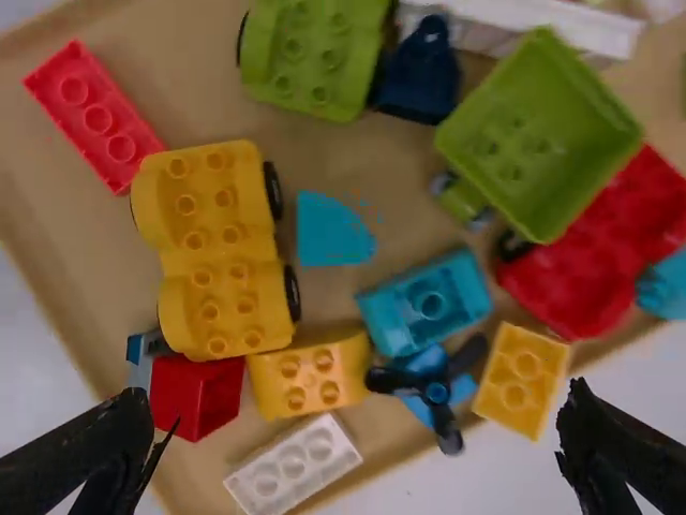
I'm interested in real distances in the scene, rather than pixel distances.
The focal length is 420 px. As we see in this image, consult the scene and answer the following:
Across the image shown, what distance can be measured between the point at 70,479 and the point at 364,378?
14.2 centimetres

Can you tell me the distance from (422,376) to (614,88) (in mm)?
177

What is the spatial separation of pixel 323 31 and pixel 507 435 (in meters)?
0.225

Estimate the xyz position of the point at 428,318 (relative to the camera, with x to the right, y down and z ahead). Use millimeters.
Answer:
(36, 27, 197)

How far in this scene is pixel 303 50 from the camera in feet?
0.593

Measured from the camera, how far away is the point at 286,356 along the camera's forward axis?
0.200m

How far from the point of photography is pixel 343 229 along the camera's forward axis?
7.23 inches

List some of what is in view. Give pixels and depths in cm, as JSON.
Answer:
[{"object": "smaller yellow block", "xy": [522, 382], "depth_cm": 19.8}, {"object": "teal block", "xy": [426, 304], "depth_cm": 19.9}, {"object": "white block", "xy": [295, 467], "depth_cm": 21.4}, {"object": "yellow-orange curved block", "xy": [310, 376], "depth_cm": 20.1}, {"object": "red block", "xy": [94, 117], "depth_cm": 19.5}]

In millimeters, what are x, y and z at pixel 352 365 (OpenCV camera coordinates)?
(0, 50, 203)

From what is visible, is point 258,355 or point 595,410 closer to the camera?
point 595,410

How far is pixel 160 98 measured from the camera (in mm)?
204

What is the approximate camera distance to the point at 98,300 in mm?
211

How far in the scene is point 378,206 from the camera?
0.699ft

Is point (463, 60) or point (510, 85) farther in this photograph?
point (463, 60)

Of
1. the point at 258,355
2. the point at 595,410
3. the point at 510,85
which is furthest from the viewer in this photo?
the point at 258,355

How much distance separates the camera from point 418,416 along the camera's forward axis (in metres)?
0.205

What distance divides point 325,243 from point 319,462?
115mm

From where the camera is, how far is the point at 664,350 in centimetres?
23.2
